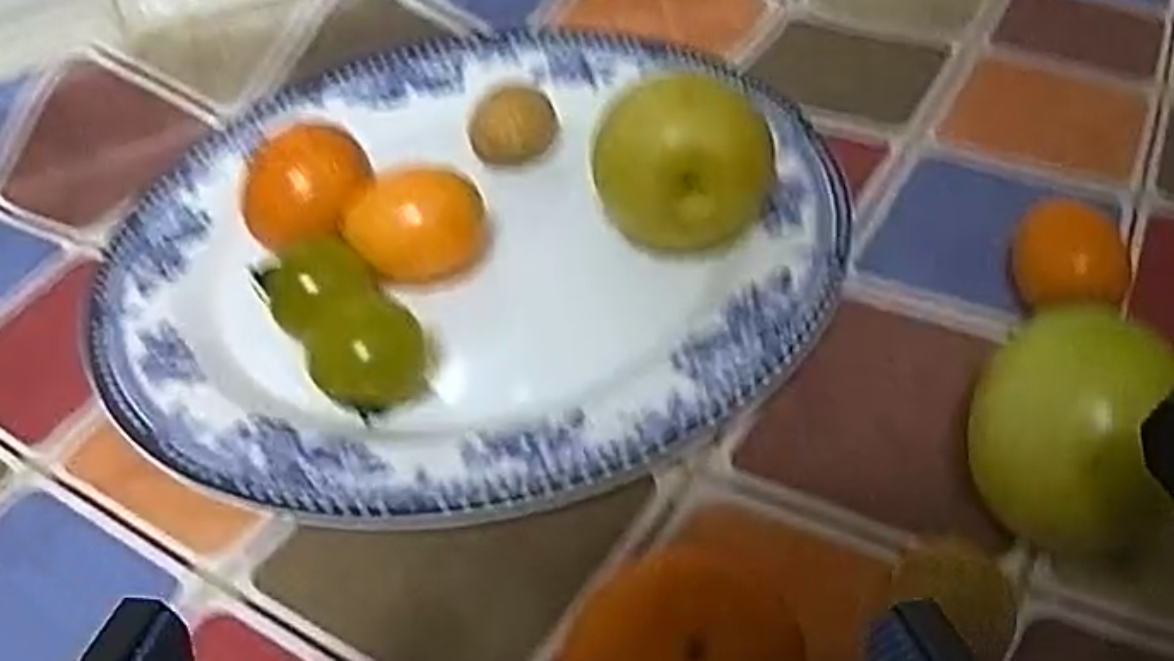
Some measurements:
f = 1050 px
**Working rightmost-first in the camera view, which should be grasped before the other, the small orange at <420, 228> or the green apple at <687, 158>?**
The green apple.

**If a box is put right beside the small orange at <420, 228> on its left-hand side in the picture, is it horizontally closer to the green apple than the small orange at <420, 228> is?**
No.

